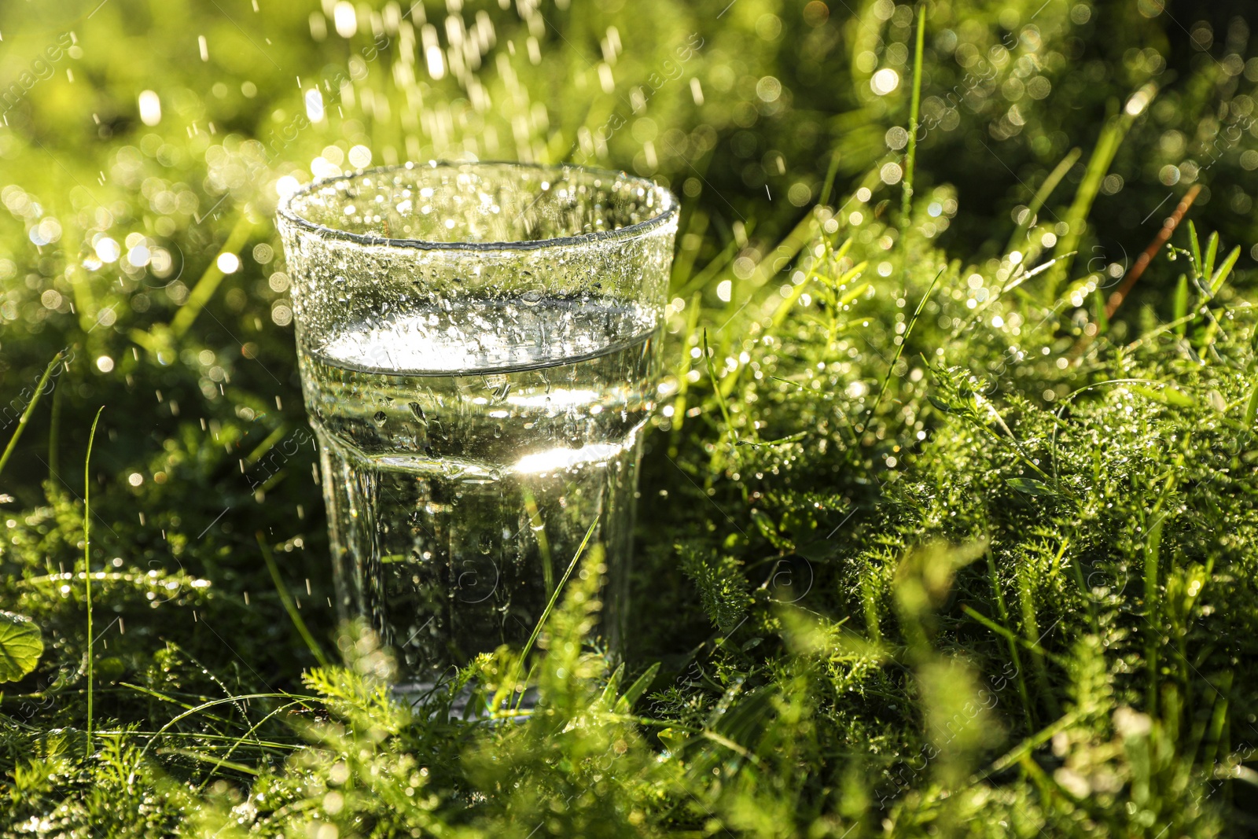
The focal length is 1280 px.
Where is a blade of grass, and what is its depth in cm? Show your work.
Pixel: (88, 564)
Endpoints: (88, 752), (101, 405)
Apparent span = sqrt((101 - 88)**2 + (752 - 405)**2) = 347 px
True span ~ 7.2 cm
Depth = focal length * true span / apparent span = 1280 * 7.2 / 347 = 26.6 cm
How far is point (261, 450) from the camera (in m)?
0.38
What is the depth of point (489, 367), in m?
0.28
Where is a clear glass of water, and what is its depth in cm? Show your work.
Pixel: (478, 386)
Endpoints: (456, 666), (494, 163)
Apparent span = sqrt((494 - 456)**2 + (666 - 163)**2) = 504 px
True span ~ 11.4 cm
Depth = focal length * true span / apparent span = 1280 * 11.4 / 504 = 29.0 cm
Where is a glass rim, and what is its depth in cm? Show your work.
Pixel: (480, 247)
Endpoints: (276, 209), (679, 209)
Apparent span = 679 - 276 = 403 px
True span ~ 8.7 cm
Depth = focal length * true span / apparent span = 1280 * 8.7 / 403 = 27.6 cm
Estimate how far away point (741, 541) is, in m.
0.32
